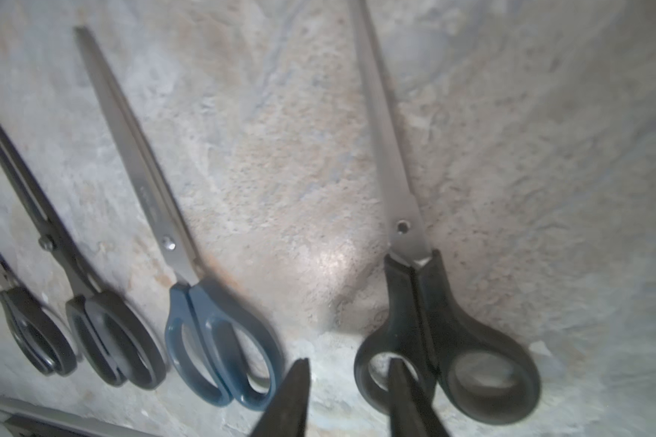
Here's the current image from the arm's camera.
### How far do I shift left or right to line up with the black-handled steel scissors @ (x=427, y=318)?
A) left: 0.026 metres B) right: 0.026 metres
B

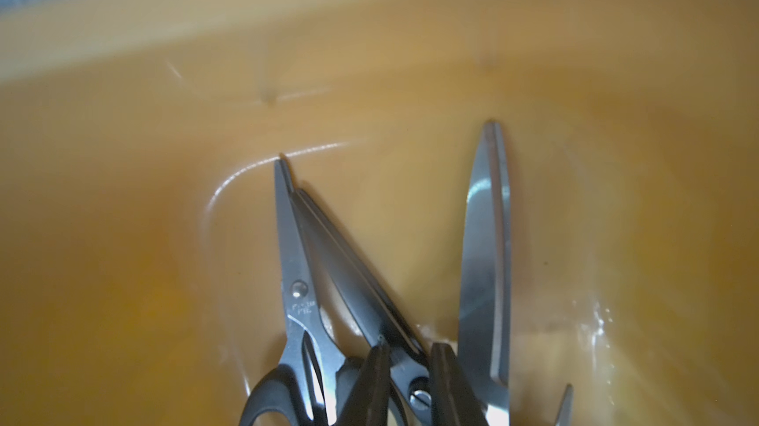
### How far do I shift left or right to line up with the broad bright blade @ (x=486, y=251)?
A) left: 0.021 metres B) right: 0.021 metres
B

